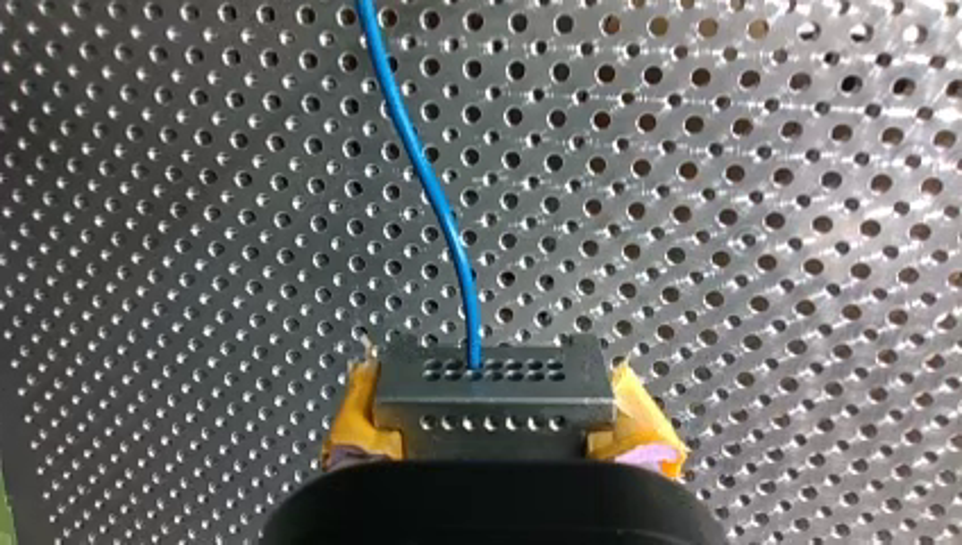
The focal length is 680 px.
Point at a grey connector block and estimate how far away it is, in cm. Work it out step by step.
Pixel: (516, 409)
Endpoints: (375, 397), (611, 397)
Apparent span = 611 − 375 = 236 px
Physical span ≈ 4.3 cm
Distance = focal length × physical span ÷ apparent span = 680 × 4.3 ÷ 236 = 12.4 cm
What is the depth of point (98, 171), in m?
0.372
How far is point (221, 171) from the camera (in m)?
0.356
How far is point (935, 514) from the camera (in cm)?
34.2
